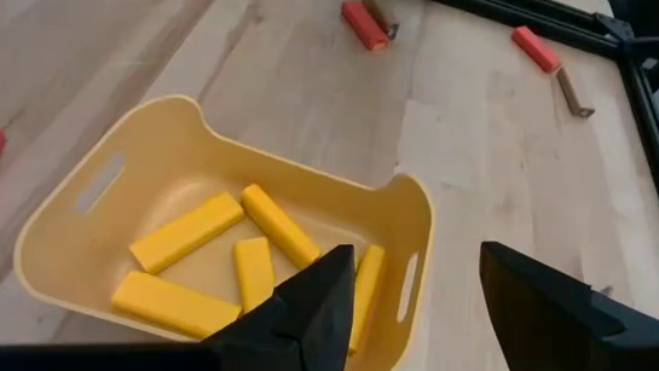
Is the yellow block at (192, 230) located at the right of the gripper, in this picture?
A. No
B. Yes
A.
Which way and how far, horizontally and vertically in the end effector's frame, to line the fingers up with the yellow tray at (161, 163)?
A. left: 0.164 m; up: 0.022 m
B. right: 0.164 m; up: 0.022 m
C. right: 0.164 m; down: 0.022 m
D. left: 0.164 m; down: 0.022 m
D.
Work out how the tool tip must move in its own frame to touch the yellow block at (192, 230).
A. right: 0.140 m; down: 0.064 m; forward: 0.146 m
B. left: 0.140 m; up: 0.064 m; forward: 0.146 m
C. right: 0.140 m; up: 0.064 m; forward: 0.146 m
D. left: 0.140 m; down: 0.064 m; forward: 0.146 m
D.
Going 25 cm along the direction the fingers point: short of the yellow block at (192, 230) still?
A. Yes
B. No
B.
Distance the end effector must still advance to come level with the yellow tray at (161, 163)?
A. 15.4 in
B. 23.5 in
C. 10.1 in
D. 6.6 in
D.
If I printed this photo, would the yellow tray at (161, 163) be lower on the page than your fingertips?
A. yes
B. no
B.
